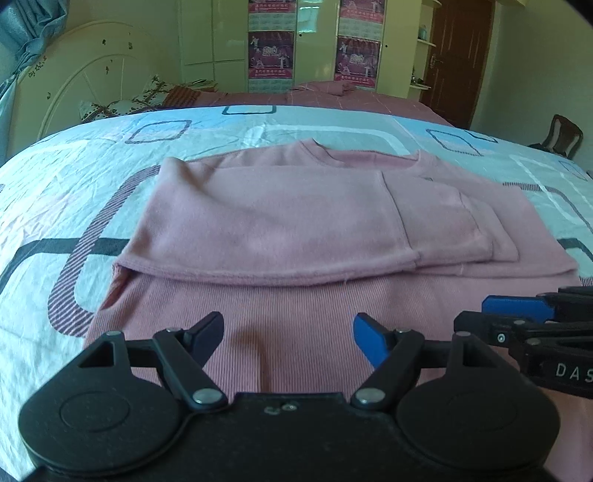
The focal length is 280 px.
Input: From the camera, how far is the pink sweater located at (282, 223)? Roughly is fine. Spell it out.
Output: Twenty-four centimetres.
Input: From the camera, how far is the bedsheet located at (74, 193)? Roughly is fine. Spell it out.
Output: Twenty-eight centimetres.
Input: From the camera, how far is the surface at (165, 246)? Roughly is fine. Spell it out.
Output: Twenty-one centimetres.
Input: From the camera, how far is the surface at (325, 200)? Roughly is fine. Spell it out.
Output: Twenty-six centimetres.
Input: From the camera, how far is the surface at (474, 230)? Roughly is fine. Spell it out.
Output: Twenty-three centimetres.
